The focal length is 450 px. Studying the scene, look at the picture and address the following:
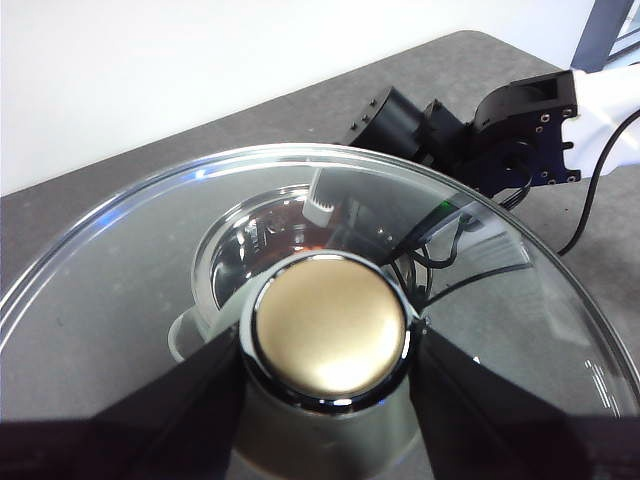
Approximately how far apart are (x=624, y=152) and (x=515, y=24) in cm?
113.3

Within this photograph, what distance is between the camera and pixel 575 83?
32.6 cm

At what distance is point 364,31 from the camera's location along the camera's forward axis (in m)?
0.973

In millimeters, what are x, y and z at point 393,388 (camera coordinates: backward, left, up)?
(-105, -15, -34)

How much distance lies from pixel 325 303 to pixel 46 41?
707mm

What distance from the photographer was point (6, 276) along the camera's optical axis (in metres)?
0.625

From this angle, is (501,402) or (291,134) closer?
(501,402)

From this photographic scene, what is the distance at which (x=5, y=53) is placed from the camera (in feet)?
1.987

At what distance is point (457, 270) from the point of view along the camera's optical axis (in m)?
0.223

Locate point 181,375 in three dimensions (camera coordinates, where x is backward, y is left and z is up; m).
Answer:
(-0.096, 0.031, -0.028)

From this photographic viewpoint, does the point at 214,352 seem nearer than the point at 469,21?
Yes

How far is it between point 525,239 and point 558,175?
0.189m

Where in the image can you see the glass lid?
[131, 271]

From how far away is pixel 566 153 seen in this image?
342 millimetres

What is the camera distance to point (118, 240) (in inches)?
7.72

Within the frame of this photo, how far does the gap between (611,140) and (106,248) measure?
1.096 feet

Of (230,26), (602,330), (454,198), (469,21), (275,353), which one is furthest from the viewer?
(469,21)

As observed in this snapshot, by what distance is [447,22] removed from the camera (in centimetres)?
111.3
